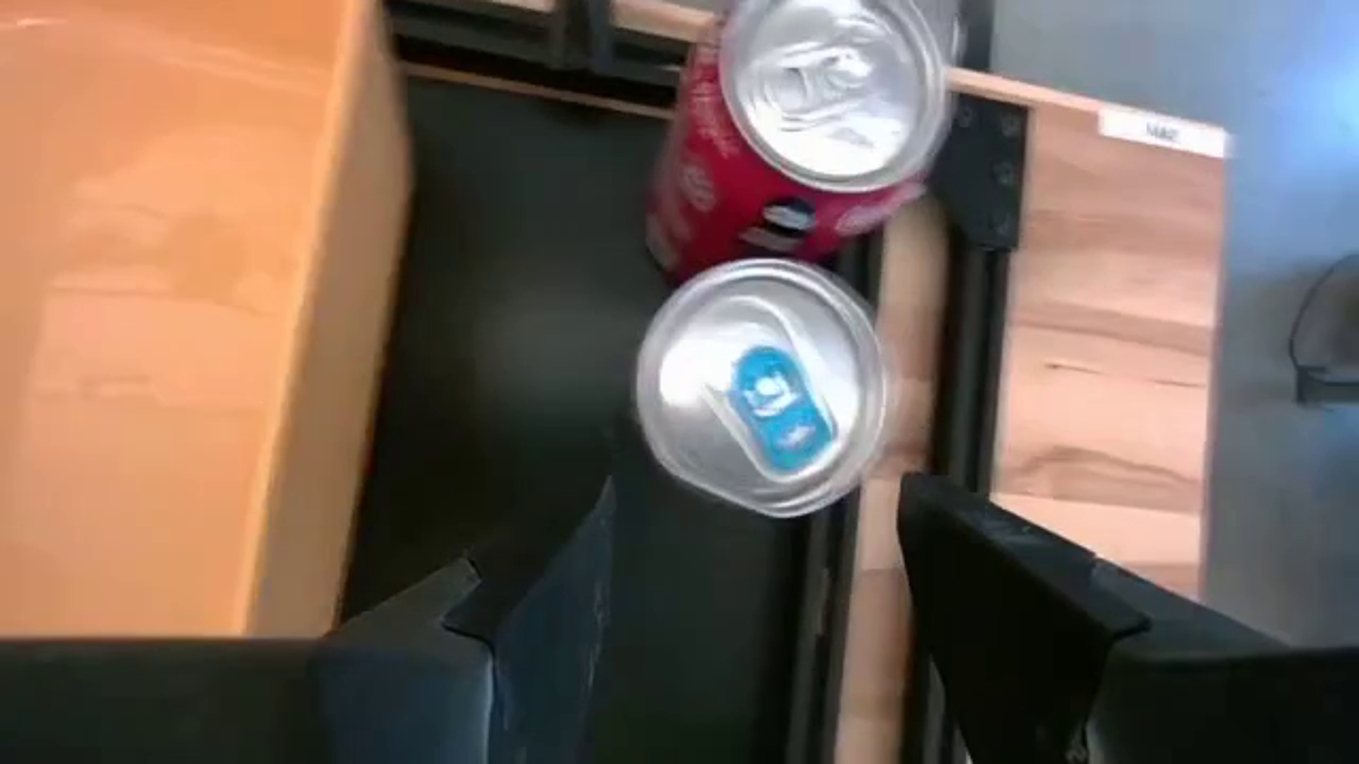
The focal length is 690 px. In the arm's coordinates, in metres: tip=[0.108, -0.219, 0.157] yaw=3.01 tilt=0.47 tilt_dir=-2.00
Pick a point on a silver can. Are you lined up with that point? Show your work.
Silver can: pixel (761, 393)
Where the gripper would land: (720, 492)
Gap right in the picture ≈ 0.008 m
Gap up in the picture ≈ 0.020 m
Picture right, in the arm's axes = (cos(yaw), sin(yaw)) = (cos(3.01), sin(3.01)) = (-0.991, 0.131)
Picture up, in the arm's axes = (-sin(yaw), cos(yaw)) = (-0.131, -0.991)
Move = gap right × picture right + gap up × picture up = 0.008 × (-0.991, 0.131) + 0.020 × (-0.131, -0.991) = (-0.011, -0.019) m
New position = tip + move = (0.108, -0.219) + (-0.011, -0.019) = (0.097, -0.238) m
Distance to move = √((-0.011)² + (-0.019)²) = 0.022 m
Lined up (within 0.02 m)? 0.022 ≥ 0.02, so no
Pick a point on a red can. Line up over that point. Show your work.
Red can: pixel (810, 126)
Where the gripper would land: (720, 492)
Gap right in the picture ≈ 0.022 m
Gap up in the picture ≈ 0.082 m
Picture right, in the arm's axes = (cos(yaw), sin(yaw)) = (cos(3.01), sin(3.01)) = (-0.991, 0.131)
Picture up, in the arm's axes = (-sin(yaw), cos(yaw)) = (-0.131, -0.991)
Move = gap right × picture right + gap up × picture up = 0.022 × (-0.991, 0.131) + 0.082 × (-0.131, -0.991) = (-0.033, -0.078) m
New position = tip + move = (0.108, -0.219) + (-0.033, -0.078) = (0.075, -0.297) m
Distance to move = √((-0.033)² + (-0.078)²) = 0.085 m
Lined up before the move (within 0.02 m)? 0.085 ≥ 0.02, so no
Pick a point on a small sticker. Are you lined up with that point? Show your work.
Small sticker: pixel (1134, 126)
Where the gripper would land: (720, 492)
Gap right in the picture ≈ 0.221 m
Gap up in the picture ≈ 0.157 m
Picture right, in the arm's axes = (cos(yaw), sin(yaw)) = (cos(3.01), sin(3.01)) = (-0.991, 0.131)
Picture up, in the arm's axes = (-sin(yaw), cos(yaw)) = (-0.131, -0.991)
Move = gap right × picture right + gap up × picture up = 0.221 × (-0.991, 0.131) + 0.157 × (-0.131, -0.991) = (-0.240, -0.127) m
New position = tip + move = (0.108, -0.219) + (-0.240, -0.127) = (-0.132, -0.346) m
Distance to move = √((-0.240)² + (-0.127)²) = 0.272 m
Lined up (within 0.02 m)? 0.272 ≥ 0.02, so no
